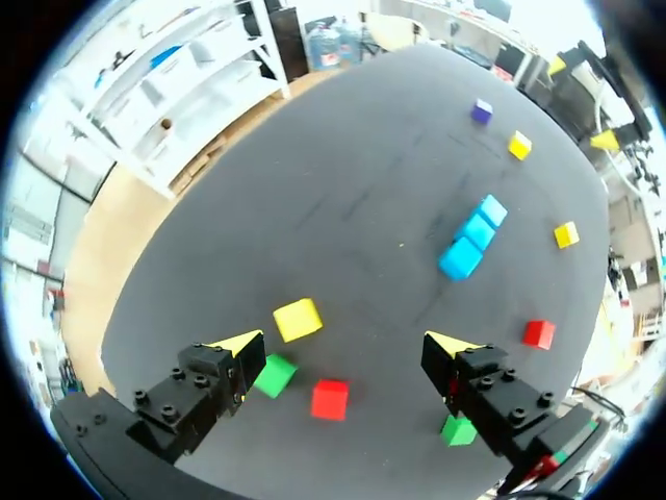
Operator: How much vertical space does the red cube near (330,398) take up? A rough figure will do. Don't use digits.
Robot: Twenty-nine millimetres
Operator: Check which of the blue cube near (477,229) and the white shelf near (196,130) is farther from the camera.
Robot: The white shelf
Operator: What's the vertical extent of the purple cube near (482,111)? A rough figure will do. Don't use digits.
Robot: Thirty-one millimetres
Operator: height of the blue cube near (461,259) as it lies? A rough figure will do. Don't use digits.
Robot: Twenty-nine millimetres
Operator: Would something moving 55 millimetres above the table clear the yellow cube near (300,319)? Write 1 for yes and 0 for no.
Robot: 1
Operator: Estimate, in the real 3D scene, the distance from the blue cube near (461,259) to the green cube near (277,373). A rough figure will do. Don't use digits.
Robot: Two hundred four millimetres
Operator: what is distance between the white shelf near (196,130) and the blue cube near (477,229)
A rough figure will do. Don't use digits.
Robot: One thousand five hundred ninety-seven millimetres
